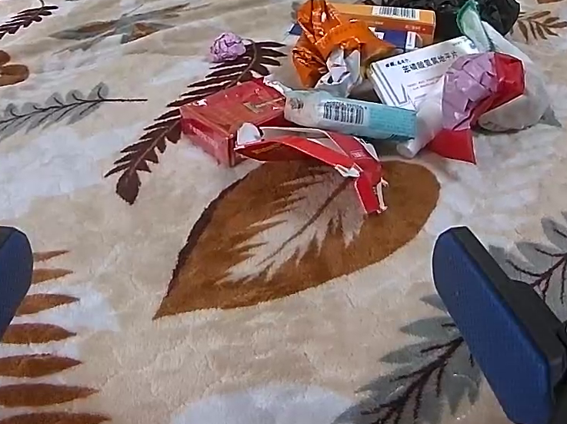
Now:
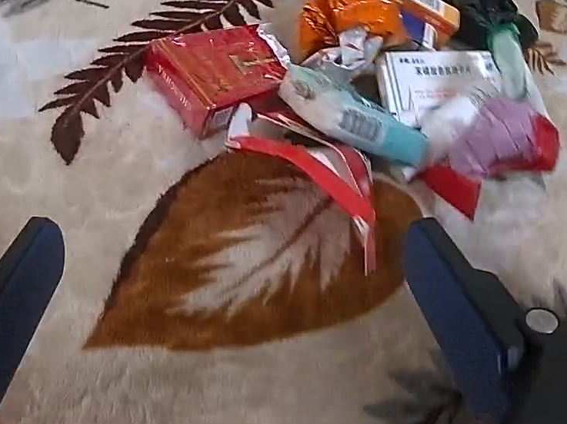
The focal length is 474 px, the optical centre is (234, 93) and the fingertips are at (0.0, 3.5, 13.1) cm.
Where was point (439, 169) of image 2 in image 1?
[438, 135]
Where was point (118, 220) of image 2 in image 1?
[173, 232]
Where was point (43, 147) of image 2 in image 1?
[112, 199]
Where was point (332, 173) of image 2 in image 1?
[326, 149]
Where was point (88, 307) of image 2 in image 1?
[155, 292]
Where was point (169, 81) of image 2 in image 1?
[200, 133]
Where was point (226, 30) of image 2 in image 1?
[238, 87]
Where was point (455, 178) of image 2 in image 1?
[449, 135]
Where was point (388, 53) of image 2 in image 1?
[373, 63]
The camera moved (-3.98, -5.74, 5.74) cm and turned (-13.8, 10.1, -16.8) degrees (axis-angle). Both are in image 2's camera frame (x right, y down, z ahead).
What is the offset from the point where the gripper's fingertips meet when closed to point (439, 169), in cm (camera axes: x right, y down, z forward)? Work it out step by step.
Same point in image 1: (438, 135)
Lens distortion: large, but it has little effect on this depth
Without the rotation = (438, 135) rotated by (13.8, -10.1, 16.8) degrees = (342, 65)
Parallax in y = 65 - 169 = -104 px
Pixels from centre = 65 - 93 = -28 px
Depth = (focal length * move down - pixels from centre * move ahead) / parallax = (474 * (-5.74) - (-28) * 5.74) / (-104) = (-2720.76 - (-160.72)) / (-104) = -2560.04 / (-104) = 24.6 cm
Right of the camera ~ 11.5 cm
Down from the camera ~ 4.3 cm
From the fingertips = (right, down, depth) - fingertips = (11.5, 4.3, 24.6) - (0.0, 3.5, 13.1) = (11.5, 0.8, 11.5) cm
Between the fingers? no
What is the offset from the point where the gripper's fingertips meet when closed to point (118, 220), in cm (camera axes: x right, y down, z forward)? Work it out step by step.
Same point in image 1: (173, 232)
Lens distortion: small
Without the rotation = (173, 232) rotated by (13.8, -10.1, 16.8) degrees = (68, 83)
Parallax in y = 83 - 220 = -137 px
Pixels from centre = 83 - 93 = -10 px
Depth = (focal length * move down - pixels from centre * move ahead) / parallax = (474 * (-5.74) - (-10) * 5.74) / (-137) = (-2720.76 - (-57.4)) / (-137) = -2663.36 / (-137) = 19.4 cm
Right of the camera ~ -4.9 cm
Down from the camera ~ 5.5 cm
From the fingertips = (right, down, depth) - fingertips = (-4.9, 5.5, 19.4) - (0.0, 3.5, 13.1) = (-4.9, 2.0, 6.3) cm
Between the fingers? no
